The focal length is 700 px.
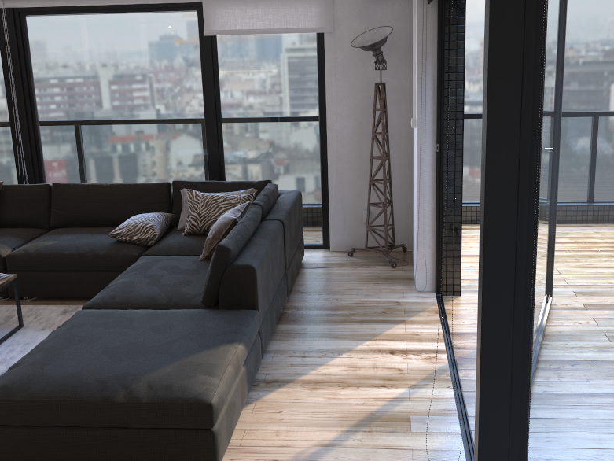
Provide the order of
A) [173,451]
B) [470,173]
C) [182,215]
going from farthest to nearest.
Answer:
1. [470,173]
2. [182,215]
3. [173,451]

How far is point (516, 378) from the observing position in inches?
86.9

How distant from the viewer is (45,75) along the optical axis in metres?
5.89

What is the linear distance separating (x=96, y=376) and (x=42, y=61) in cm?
376

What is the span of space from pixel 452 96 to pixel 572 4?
259cm

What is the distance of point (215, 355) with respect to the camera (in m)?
3.13

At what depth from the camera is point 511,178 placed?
204 centimetres

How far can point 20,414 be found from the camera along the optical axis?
2864mm

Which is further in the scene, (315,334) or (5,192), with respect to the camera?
(5,192)

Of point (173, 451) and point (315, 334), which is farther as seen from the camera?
point (315, 334)

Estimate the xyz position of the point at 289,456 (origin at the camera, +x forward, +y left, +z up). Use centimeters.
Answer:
(299, 7, -96)

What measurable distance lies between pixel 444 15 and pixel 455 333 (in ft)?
6.55

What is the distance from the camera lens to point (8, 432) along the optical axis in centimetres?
290

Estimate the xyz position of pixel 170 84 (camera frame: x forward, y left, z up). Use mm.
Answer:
(5782, 1120, 1205)

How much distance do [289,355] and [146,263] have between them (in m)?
1.17

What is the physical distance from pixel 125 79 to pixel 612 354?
469 centimetres

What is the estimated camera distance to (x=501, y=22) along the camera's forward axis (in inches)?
76.1

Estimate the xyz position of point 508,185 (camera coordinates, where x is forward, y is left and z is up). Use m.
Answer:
(2.05, -0.60, 0.13)

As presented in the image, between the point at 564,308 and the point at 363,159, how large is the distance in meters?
3.62

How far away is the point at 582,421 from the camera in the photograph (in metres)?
2.26

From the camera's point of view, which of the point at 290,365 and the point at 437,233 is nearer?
the point at 290,365

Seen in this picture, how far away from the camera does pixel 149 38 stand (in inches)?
225

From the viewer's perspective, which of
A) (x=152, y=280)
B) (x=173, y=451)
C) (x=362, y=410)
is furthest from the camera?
(x=152, y=280)
